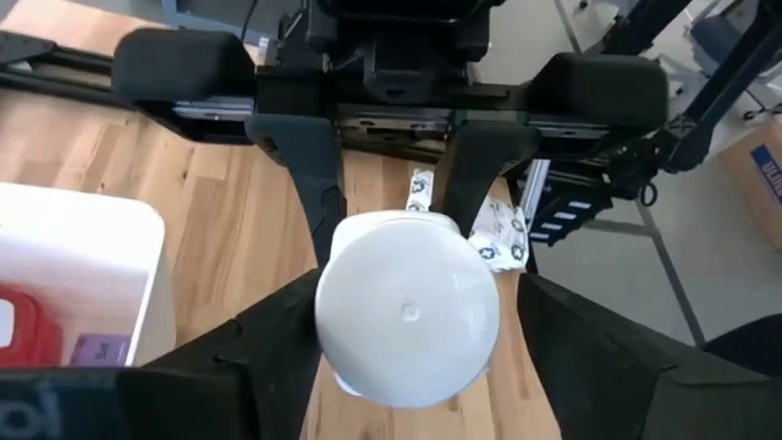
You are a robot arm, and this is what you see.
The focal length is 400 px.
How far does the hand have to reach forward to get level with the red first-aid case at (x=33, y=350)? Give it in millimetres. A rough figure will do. 163 mm
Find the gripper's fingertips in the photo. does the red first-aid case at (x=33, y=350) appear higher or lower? Lower
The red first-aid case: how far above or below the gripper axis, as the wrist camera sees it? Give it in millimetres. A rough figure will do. 147 mm down
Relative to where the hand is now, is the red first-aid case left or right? Left
